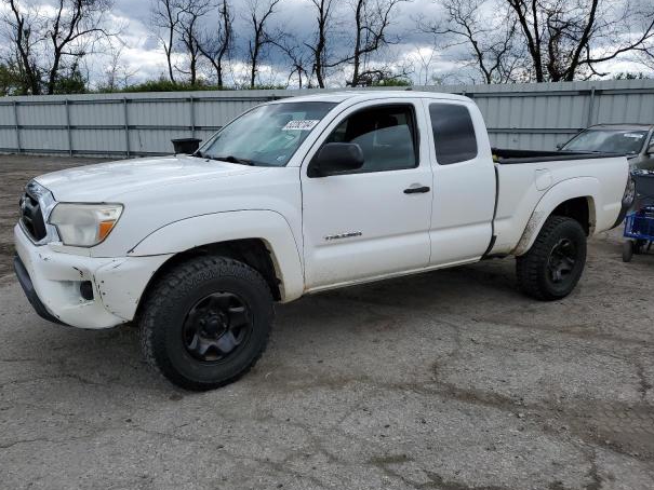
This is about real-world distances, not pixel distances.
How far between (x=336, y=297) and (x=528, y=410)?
2.53m

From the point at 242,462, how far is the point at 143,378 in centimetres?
124

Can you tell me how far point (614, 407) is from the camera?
3569 millimetres

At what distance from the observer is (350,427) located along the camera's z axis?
3289mm

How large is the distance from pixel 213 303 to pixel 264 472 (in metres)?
1.11

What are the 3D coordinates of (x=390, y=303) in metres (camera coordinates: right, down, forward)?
(0.59, 0.54, 5.54)

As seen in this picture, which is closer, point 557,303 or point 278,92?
point 557,303

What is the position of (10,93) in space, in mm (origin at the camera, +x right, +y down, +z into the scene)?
(-18769, -9000, 35281)

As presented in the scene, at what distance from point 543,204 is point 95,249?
12.4 feet

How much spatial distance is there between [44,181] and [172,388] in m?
1.58

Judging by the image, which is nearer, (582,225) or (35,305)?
(35,305)

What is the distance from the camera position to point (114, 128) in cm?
2220

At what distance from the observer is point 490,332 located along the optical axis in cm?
480

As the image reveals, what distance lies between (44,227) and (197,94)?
17.7m

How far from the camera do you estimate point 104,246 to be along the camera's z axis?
129 inches

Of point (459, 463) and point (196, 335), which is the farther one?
point (196, 335)

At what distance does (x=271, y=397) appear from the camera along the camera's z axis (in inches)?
143

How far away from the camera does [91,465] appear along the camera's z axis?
290 cm

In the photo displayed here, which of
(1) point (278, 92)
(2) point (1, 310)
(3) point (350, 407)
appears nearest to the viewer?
(3) point (350, 407)

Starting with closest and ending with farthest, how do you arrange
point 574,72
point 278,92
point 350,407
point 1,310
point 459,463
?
point 459,463 < point 350,407 < point 1,310 < point 278,92 < point 574,72

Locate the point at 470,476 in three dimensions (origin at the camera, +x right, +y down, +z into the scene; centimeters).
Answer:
(68, 110, 285)

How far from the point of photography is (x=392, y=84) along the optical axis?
828 inches

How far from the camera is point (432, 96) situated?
4780 mm
